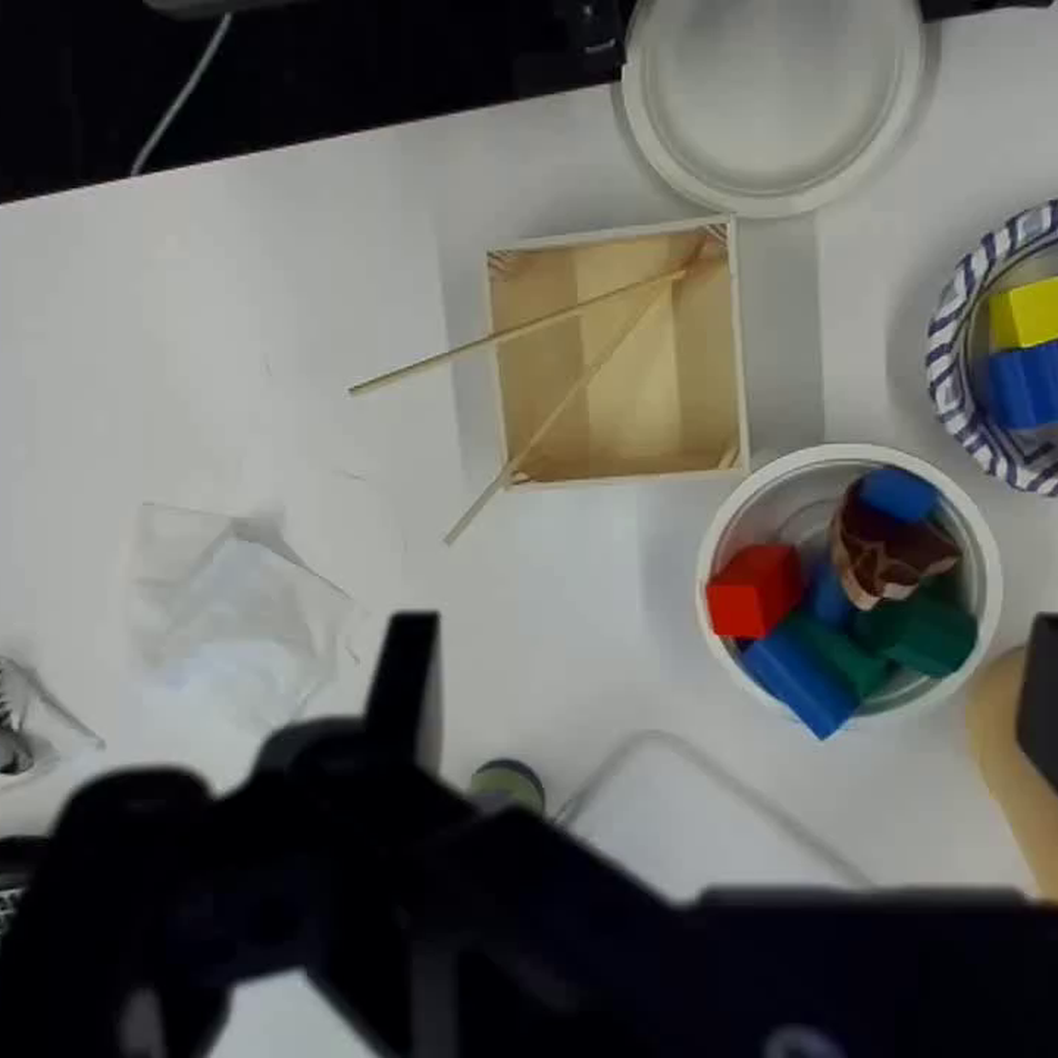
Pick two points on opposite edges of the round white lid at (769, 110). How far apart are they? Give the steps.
Real size ≈ 15.0 cm
Opposite edges: (620, 110), (916, 110)
Apparent size = 916 - 620 = 296 px
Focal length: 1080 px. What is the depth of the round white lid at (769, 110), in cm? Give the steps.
Depth = focal length * real size / apparent size = 1080 * 15.0 / 296 = 54.7 cm
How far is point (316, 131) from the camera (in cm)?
140.0
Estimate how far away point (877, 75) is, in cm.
55.4
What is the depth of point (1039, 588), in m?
0.599
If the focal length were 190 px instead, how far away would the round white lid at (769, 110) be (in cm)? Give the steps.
Depth = focal length * real size / apparent size = 190 * 15.0 / 296 = 9.6 cm
